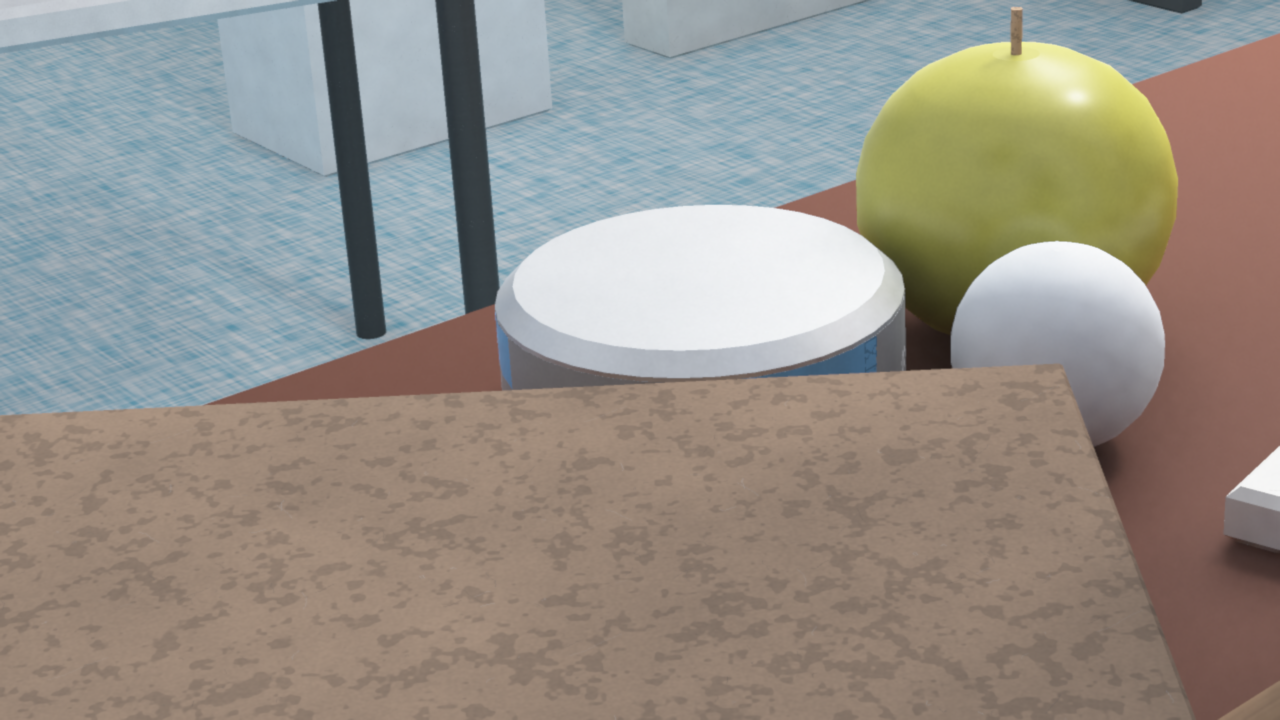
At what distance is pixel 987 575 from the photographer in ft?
1.12

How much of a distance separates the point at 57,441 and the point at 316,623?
0.272ft

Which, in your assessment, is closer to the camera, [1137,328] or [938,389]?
[938,389]

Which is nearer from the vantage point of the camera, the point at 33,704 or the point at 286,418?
the point at 33,704

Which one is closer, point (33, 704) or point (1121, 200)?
point (33, 704)

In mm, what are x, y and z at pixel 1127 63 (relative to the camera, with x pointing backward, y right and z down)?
(-2762, 574, -349)

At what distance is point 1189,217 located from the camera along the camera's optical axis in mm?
591

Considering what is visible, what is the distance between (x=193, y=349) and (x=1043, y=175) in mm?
1746

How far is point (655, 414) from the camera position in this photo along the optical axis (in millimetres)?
396

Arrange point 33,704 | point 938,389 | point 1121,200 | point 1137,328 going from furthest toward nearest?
point 1121,200 > point 1137,328 > point 938,389 > point 33,704

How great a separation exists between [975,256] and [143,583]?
210mm

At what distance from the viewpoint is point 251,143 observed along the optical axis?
2678mm

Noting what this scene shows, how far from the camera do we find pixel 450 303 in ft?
7.30

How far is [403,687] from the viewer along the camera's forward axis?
32.3 centimetres

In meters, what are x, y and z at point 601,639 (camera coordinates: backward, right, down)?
(-0.332, -0.005, 0.040)

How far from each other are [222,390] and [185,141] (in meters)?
0.70

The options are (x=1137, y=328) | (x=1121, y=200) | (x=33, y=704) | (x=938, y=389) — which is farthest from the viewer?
(x=1121, y=200)

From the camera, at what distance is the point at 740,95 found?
2735 millimetres

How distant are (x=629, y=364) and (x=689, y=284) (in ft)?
0.11

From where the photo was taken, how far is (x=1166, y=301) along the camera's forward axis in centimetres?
54.5

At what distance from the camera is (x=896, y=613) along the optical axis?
334 millimetres

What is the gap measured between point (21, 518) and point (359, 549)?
5.8cm

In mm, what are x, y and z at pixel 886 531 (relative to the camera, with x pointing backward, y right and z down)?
(-355, 37, 26)
